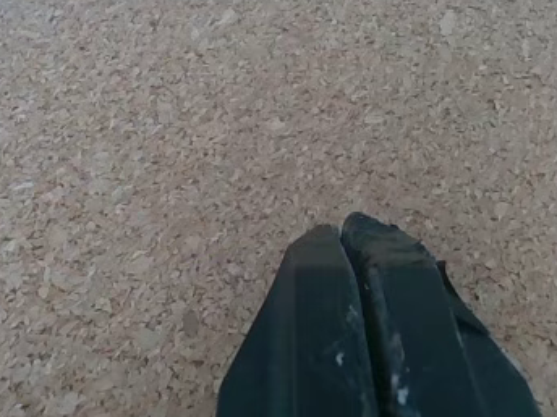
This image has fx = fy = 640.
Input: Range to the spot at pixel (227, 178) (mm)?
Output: 119 millimetres
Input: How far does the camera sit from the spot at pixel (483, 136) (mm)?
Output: 118 millimetres
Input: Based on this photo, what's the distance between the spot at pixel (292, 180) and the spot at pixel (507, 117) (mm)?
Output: 43 millimetres
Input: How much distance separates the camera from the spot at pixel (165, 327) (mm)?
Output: 103 millimetres
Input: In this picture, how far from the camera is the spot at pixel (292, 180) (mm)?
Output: 117 millimetres
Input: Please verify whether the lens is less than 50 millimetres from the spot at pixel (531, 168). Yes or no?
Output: no
